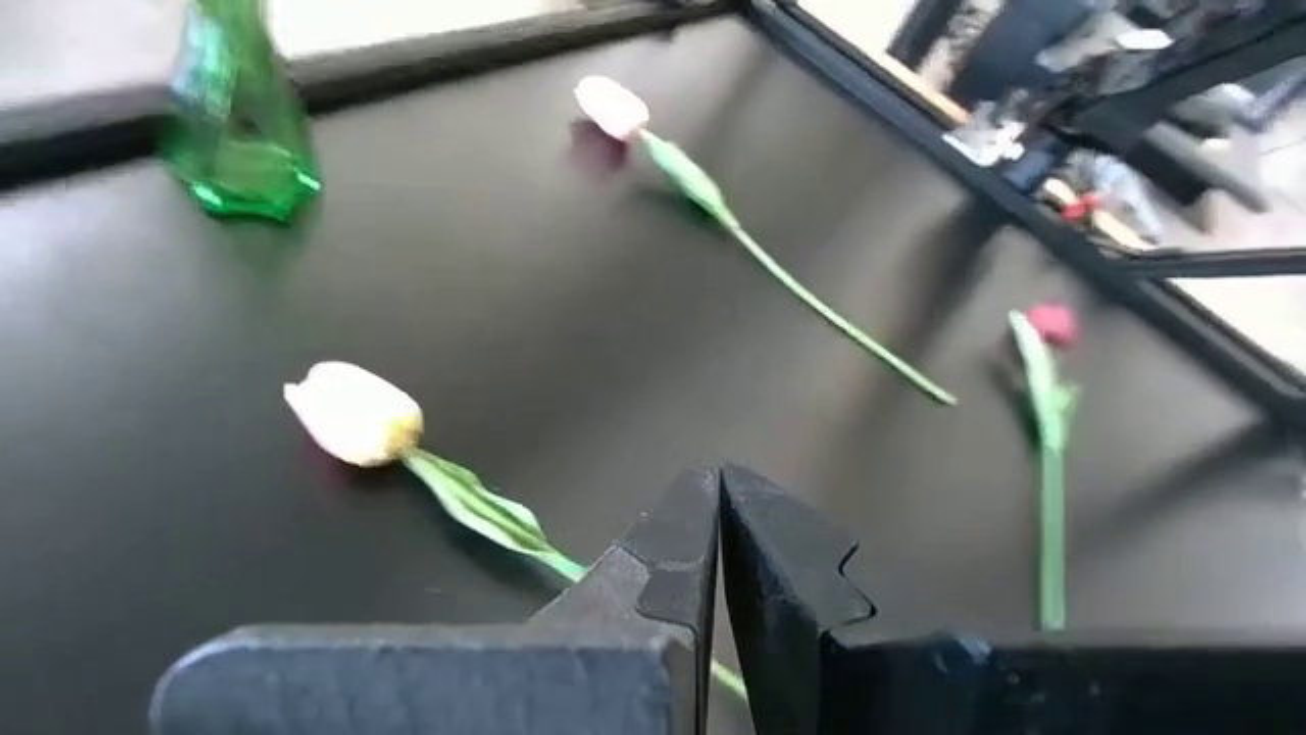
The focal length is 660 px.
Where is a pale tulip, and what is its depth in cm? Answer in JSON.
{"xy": [360, 417], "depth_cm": 27.1}
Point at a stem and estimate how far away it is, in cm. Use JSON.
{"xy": [927, 386], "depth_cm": 45.4}
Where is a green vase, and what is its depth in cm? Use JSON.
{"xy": [237, 143], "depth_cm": 31.7}
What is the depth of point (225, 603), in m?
0.235
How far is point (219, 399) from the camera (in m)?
0.278
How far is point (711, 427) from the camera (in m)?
0.364
